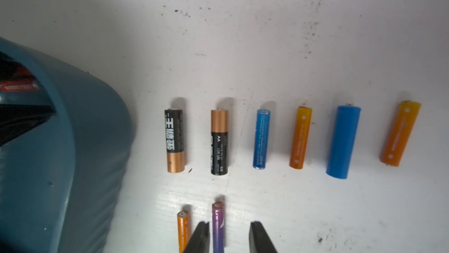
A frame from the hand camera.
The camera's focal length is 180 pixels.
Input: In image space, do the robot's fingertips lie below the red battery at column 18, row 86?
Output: yep
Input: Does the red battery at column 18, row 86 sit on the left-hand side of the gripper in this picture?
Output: yep
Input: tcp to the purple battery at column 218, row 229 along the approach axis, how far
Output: ~3.7 cm
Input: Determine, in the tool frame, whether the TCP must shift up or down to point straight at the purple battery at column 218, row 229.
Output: down
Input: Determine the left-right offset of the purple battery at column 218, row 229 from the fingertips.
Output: 0.7 cm to the left
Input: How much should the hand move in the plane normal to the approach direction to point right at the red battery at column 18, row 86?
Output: 16.5 cm to the left and 5.6 cm up
